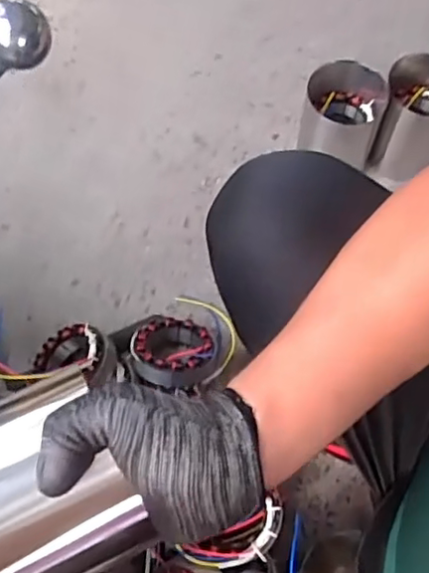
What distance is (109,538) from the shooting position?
0.350 m

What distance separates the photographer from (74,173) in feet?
3.454

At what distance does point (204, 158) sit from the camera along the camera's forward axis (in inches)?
42.26

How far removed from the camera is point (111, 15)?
1.223m

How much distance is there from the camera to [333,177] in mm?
491

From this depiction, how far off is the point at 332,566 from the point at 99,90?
86.2 cm

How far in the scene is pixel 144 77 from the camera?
1150 millimetres

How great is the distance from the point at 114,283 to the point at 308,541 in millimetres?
476

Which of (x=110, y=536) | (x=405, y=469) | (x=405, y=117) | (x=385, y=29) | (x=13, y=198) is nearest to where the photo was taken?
(x=110, y=536)

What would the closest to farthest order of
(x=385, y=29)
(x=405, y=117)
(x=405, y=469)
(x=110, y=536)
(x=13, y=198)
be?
(x=110, y=536) → (x=405, y=469) → (x=405, y=117) → (x=13, y=198) → (x=385, y=29)

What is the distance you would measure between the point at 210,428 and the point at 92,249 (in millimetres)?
721

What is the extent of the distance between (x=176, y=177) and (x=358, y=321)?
731 mm

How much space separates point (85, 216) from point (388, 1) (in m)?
0.669

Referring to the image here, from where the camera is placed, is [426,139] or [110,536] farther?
[426,139]

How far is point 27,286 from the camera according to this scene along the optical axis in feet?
3.184

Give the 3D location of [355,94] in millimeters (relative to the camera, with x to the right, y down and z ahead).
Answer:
(221, -297, 1004)

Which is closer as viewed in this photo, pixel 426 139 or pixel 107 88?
pixel 426 139

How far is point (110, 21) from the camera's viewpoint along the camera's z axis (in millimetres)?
1211

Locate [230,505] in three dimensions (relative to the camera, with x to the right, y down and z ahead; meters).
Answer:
(0.009, 0.117, 0.326)

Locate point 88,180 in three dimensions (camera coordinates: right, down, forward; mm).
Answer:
(-202, -168, 1046)

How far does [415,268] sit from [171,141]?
2.560 ft

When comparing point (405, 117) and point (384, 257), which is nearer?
point (384, 257)

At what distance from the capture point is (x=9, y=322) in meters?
0.949
